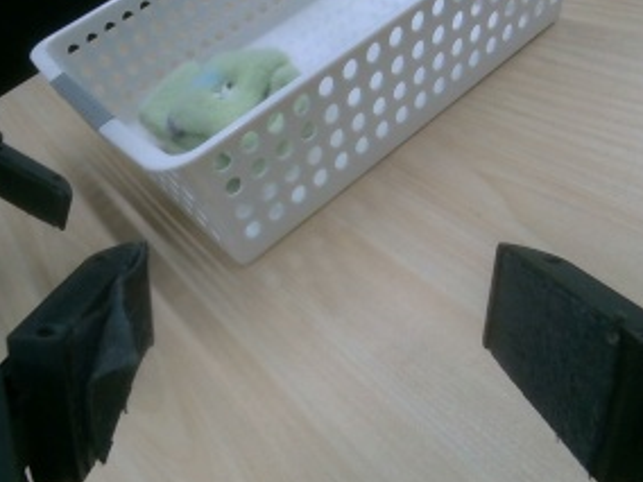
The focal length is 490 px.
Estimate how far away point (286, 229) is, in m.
0.26
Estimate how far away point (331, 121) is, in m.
0.23
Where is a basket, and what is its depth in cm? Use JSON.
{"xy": [392, 32], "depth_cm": 22.7}
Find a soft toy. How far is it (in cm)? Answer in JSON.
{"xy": [209, 91], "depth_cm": 28.0}
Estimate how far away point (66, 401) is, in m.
0.06
